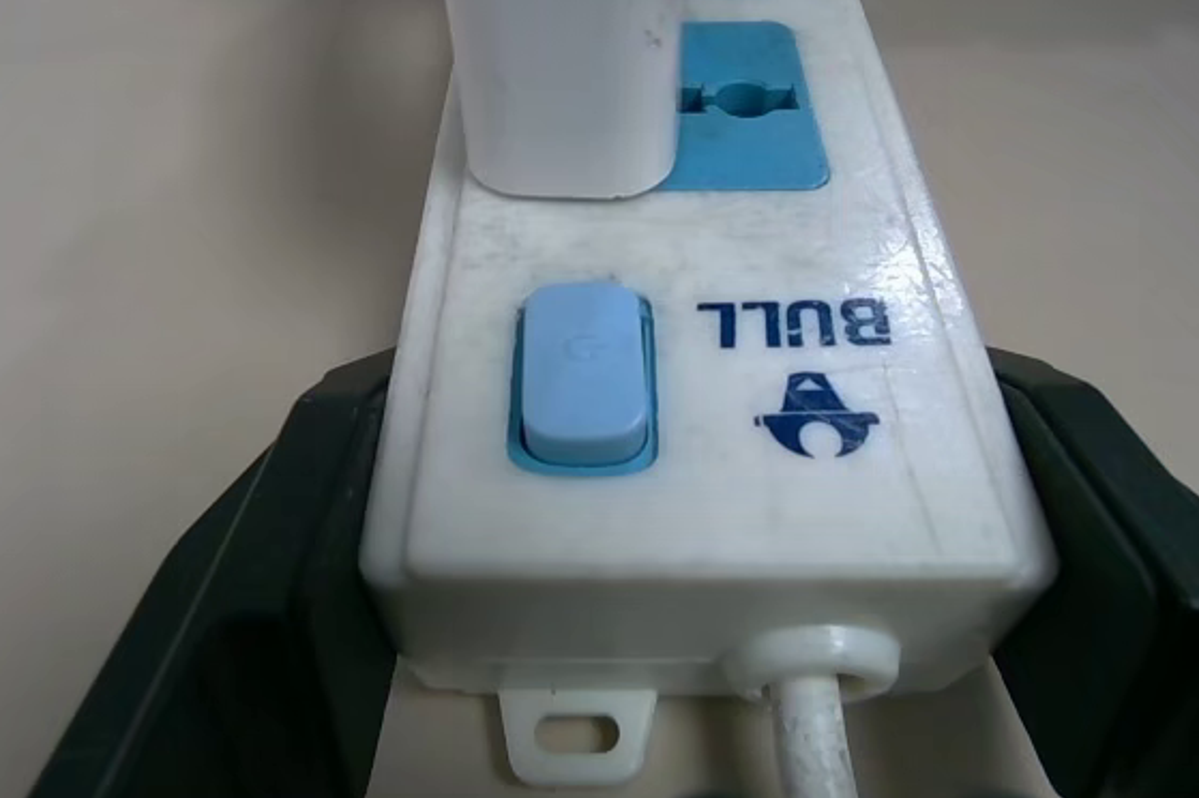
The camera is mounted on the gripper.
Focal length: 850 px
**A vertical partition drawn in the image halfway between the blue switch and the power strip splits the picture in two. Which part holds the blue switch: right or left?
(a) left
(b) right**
(a)

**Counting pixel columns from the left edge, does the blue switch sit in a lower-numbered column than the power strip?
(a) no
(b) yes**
(b)

